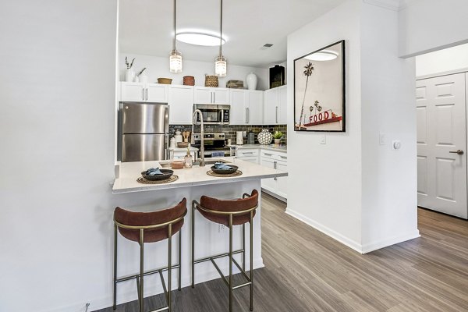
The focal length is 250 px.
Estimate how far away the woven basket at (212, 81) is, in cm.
502.5
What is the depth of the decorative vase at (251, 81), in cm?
535.2
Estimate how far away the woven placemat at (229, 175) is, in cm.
195.8
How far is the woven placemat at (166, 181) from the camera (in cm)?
172.2
